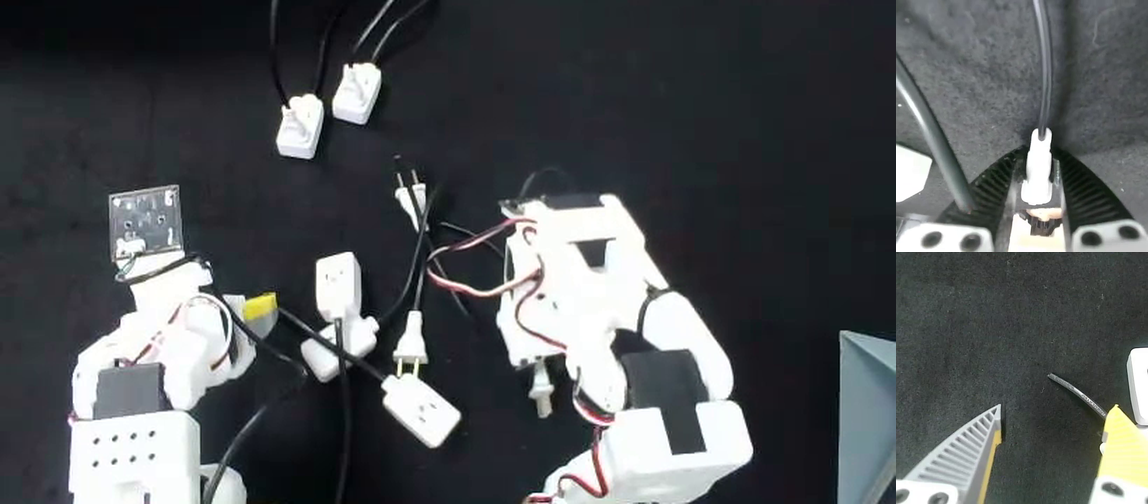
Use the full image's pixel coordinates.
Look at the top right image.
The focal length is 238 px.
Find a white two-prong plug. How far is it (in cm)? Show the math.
Position in the image: (1036, 167)
Edges: (1026, 166), (1051, 166)
Size in pixels = 1051 − 1026 = 25 px
Actual size ≈ 1.2 cm
Distance = focal length × actual size ÷ size in pixels = 238 × 1.2 ÷ 25 = 11.4 cm
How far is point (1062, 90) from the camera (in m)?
0.089
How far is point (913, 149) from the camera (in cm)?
12.8
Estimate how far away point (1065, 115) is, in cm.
9.9
